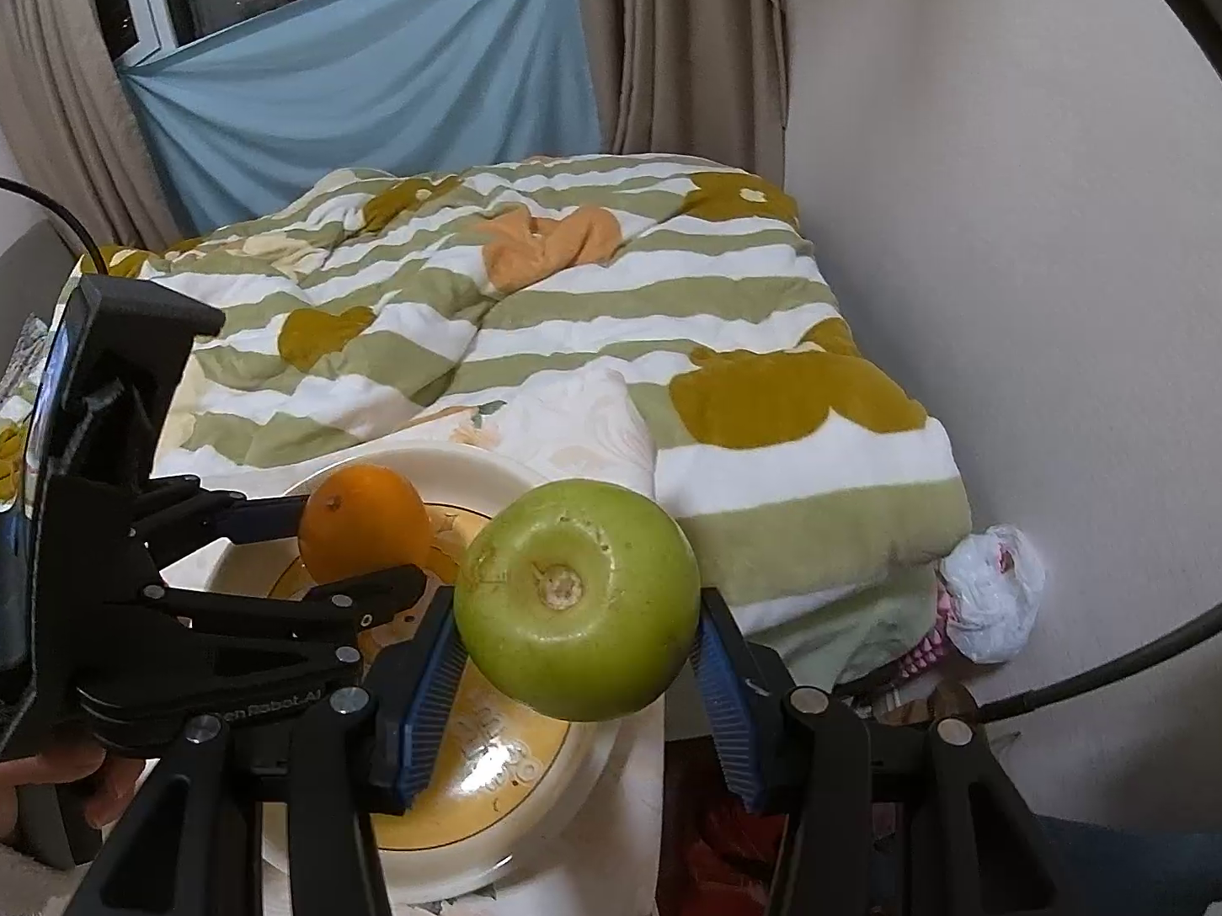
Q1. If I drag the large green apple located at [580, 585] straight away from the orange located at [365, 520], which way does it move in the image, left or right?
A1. right

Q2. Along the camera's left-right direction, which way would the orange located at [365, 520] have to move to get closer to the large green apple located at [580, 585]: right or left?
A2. right

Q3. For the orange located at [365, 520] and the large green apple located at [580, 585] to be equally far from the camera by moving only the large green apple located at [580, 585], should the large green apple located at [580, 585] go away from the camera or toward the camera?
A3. away from the camera

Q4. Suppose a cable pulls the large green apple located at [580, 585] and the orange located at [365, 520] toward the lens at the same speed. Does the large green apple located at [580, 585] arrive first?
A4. yes

